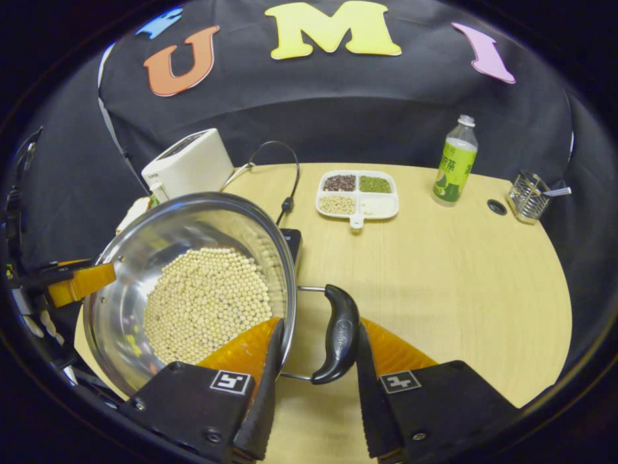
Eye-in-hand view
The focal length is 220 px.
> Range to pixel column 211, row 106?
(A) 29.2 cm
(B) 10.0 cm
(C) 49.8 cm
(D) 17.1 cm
C
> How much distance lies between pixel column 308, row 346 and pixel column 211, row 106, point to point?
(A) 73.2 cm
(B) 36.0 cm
A
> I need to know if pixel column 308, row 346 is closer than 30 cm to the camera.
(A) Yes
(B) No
A
